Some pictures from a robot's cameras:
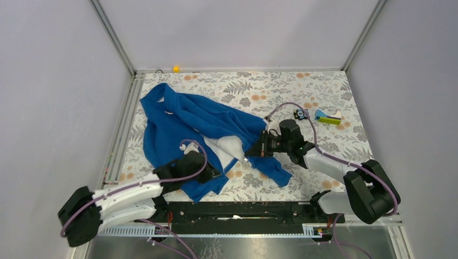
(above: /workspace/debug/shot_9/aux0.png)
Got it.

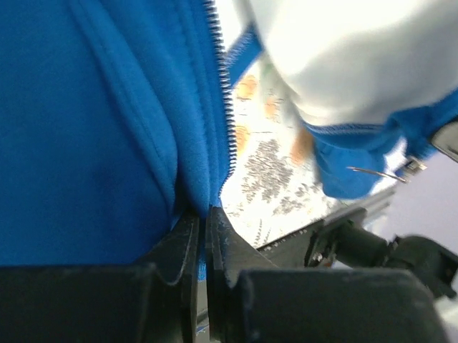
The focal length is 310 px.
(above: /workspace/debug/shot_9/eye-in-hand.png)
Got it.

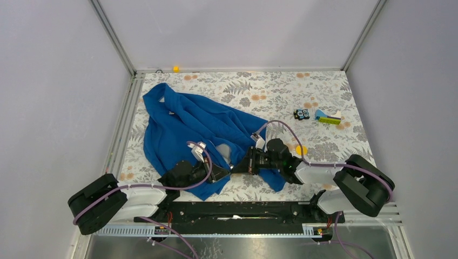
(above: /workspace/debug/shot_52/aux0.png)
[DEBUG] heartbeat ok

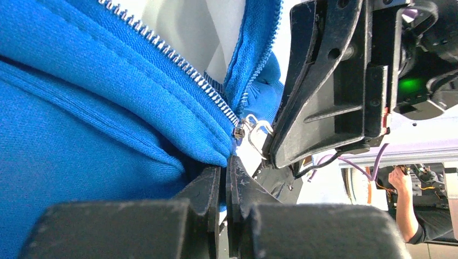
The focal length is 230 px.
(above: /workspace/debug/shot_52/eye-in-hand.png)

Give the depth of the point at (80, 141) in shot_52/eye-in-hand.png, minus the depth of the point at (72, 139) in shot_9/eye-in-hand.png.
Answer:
-0.025 m
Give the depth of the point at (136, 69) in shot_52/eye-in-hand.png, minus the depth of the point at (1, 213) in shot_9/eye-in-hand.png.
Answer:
-0.022 m
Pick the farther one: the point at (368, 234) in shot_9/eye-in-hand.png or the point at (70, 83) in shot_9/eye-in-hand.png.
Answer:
the point at (368, 234) in shot_9/eye-in-hand.png
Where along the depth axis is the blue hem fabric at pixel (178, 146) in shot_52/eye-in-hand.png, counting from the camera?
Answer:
~0.105 m
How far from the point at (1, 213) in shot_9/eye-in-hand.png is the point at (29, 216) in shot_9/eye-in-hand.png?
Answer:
~0.010 m
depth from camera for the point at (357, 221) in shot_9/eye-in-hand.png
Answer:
~0.537 m
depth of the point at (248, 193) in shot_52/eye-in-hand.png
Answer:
~0.084 m
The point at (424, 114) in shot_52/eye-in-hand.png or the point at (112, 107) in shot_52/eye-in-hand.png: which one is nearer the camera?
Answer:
the point at (112, 107) in shot_52/eye-in-hand.png
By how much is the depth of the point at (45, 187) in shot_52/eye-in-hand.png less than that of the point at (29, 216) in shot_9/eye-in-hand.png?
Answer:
0.028 m
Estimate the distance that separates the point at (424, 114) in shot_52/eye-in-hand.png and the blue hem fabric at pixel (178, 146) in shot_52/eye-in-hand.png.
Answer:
~0.283 m
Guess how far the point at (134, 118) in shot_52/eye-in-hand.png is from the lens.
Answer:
~0.102 m
